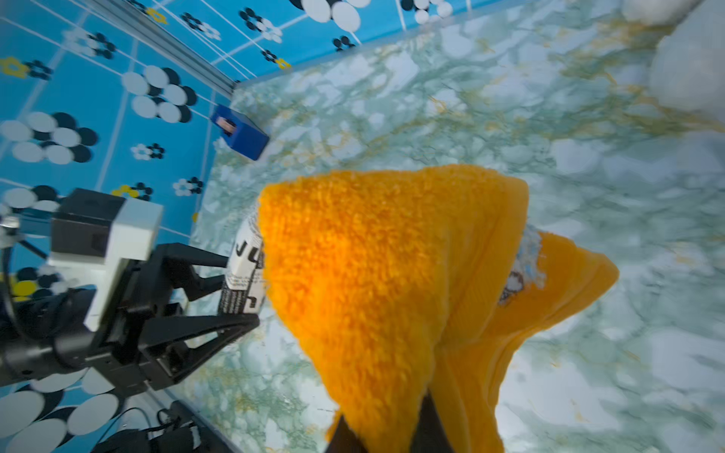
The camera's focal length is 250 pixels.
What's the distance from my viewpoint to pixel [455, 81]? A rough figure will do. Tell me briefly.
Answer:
Pixel [455, 81] lies at roughly 388 mm from the camera.
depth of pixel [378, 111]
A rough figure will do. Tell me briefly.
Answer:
The camera sees pixel [378, 111] at a depth of 448 mm.
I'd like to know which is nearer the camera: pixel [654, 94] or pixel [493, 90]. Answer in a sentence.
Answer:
The nearer to the camera, of pixel [654, 94] and pixel [493, 90], is pixel [654, 94].
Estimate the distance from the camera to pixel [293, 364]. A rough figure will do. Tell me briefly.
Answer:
Looking through the camera, pixel [293, 364] is about 409 mm away.
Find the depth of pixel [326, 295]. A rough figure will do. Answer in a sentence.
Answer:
The estimated depth of pixel [326, 295] from the camera is 61 mm.
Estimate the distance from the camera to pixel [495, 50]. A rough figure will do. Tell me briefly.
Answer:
Judging by eye, pixel [495, 50] is 369 mm from the camera.
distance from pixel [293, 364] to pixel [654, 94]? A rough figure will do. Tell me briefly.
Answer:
From pixel [293, 364] to pixel [654, 94] it is 559 mm.
